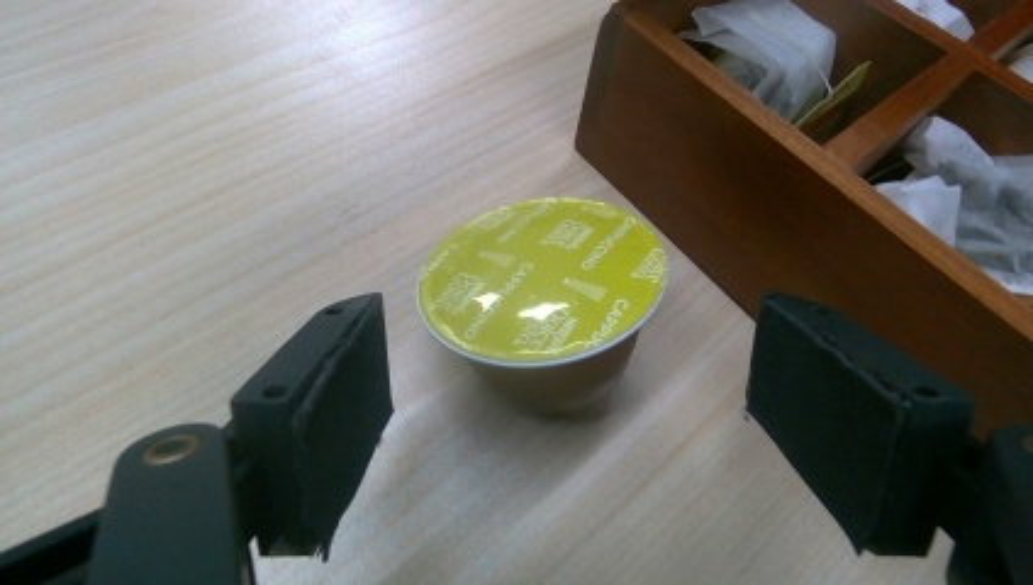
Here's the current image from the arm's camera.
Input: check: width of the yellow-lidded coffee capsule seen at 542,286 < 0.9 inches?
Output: no
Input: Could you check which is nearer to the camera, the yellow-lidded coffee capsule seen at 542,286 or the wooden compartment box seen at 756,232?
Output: the yellow-lidded coffee capsule
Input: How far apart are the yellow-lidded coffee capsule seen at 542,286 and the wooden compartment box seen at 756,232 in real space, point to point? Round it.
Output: 6 centimeters
